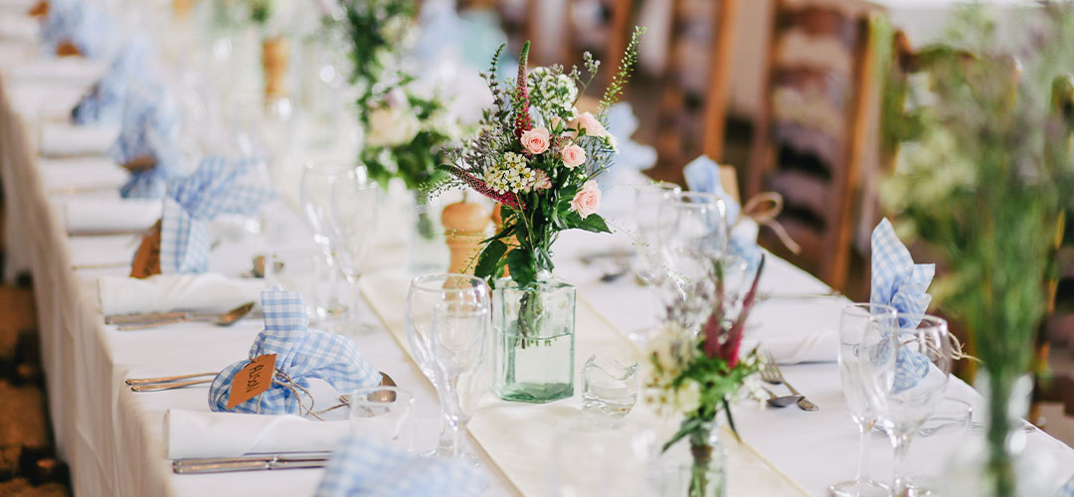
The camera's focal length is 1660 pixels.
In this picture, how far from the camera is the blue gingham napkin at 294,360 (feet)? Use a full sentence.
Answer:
The camera is separated from the blue gingham napkin at 294,360 by 5.4 feet.
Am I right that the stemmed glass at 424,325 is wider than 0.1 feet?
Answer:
Yes
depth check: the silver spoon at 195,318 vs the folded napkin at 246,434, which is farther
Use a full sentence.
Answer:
Of the silver spoon at 195,318 and the folded napkin at 246,434, the one farther from the camera is the silver spoon.
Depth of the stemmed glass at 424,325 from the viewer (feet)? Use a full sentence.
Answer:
The stemmed glass at 424,325 sits 5.0 feet from the camera.
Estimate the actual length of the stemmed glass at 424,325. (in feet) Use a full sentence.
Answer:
Measured end to end, the stemmed glass at 424,325 is approximately 0.5 feet.
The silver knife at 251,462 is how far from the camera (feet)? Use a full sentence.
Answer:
Looking through the camera, the silver knife at 251,462 is about 5.0 feet away.
